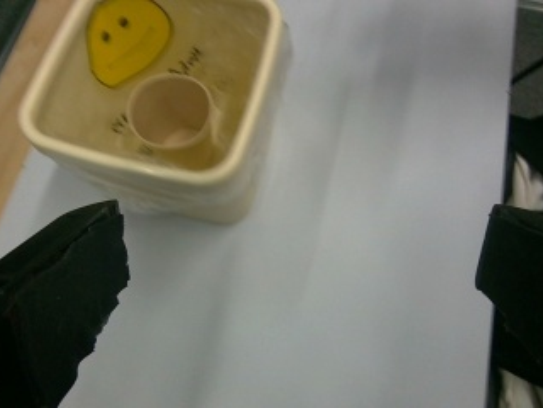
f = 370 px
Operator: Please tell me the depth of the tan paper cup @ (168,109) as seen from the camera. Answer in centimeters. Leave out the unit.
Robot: 35.8
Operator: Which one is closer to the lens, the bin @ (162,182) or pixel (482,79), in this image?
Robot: bin @ (162,182)
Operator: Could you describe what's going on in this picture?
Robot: A cream-colored square container sits on a white surface near the upper left, holding a small beige cup and a yellow piece with a simple face on it. Two dark gripper fingers reach in from the left and right edges. Most of the white surface between them is empty.
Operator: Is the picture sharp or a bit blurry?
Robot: A bit blurry
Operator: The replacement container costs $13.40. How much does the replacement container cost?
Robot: $13.40
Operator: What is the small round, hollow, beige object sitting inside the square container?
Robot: Cup
